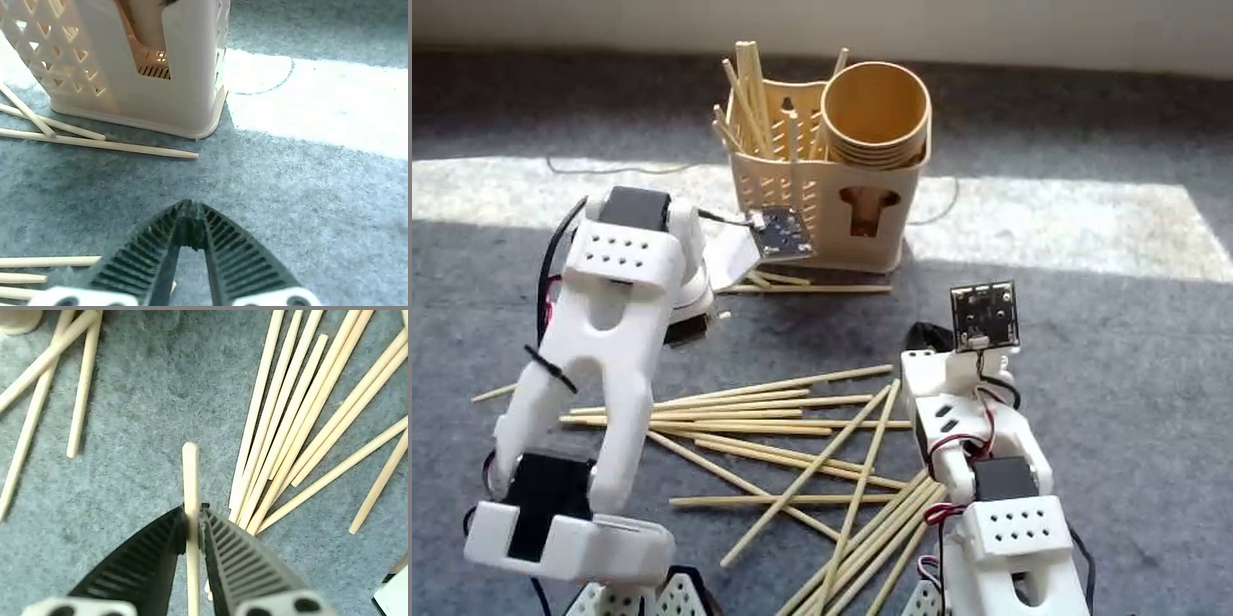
### Please report the distance between the lens and the carpet located at (x=125, y=405). A rough figure will do.
173 millimetres

### Looking at this photo, what's the depth of the spot at (x=70, y=581)? A rough figure will do.
235 millimetres

### Camera distance of the spot at (x=401, y=576)? A rough figure will do.
216 millimetres

### Is the spot at (x=340, y=514) less than 440 millimetres away from where the picture was taken?
yes

### Which is closer to the camera if you compare the spot at (x=61, y=607) and the spot at (x=28, y=368)?
the spot at (x=61, y=607)

